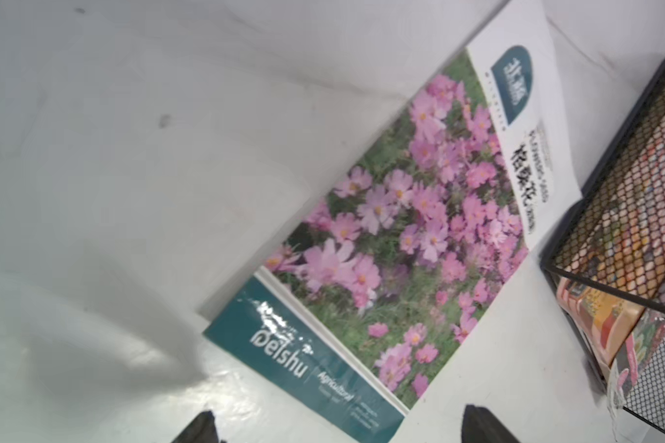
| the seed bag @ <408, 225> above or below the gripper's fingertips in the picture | above |
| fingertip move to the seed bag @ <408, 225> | right: 3.4 centimeters; up: 3.1 centimeters; forward: 5.7 centimeters |
